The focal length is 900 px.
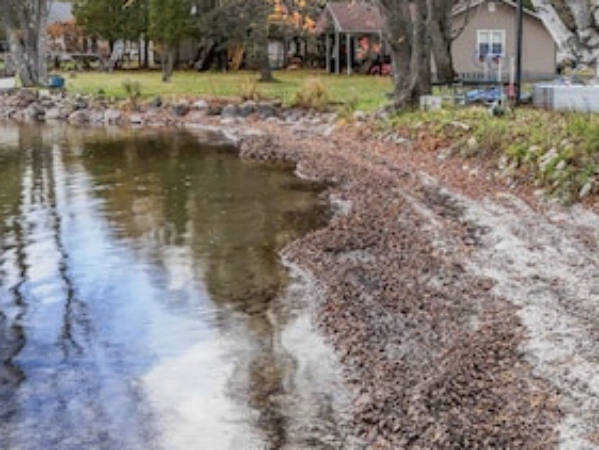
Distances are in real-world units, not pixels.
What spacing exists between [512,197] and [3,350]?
6119 millimetres

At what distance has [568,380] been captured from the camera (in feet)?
16.9

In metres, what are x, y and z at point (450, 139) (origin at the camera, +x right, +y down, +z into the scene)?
(2.59, -1.47, 15.24)

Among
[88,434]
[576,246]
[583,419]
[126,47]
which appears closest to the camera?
[583,419]

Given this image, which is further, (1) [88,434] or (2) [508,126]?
(2) [508,126]

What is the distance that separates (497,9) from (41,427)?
32482 millimetres

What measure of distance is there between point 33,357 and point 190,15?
31644 millimetres

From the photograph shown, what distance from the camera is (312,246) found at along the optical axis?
968cm

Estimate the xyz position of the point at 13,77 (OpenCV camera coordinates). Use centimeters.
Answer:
(-1008, -531, 3431)

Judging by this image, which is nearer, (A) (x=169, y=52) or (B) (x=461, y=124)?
(B) (x=461, y=124)

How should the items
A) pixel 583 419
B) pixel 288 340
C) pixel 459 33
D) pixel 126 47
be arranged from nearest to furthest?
1. pixel 583 419
2. pixel 288 340
3. pixel 459 33
4. pixel 126 47

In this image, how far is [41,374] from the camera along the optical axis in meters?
6.59

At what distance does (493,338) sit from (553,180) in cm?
506

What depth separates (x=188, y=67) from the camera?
45078 mm

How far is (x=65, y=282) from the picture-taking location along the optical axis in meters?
9.07

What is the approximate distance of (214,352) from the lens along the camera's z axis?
674 cm

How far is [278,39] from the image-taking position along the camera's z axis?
43.5m

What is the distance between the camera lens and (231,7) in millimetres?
35601

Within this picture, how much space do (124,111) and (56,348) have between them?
20464 mm

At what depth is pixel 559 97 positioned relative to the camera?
54.7 feet

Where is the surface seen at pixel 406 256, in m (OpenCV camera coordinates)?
(1.04, 0.31, 8.76)

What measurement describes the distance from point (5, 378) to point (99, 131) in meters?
18.2

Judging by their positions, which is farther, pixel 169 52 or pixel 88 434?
pixel 169 52
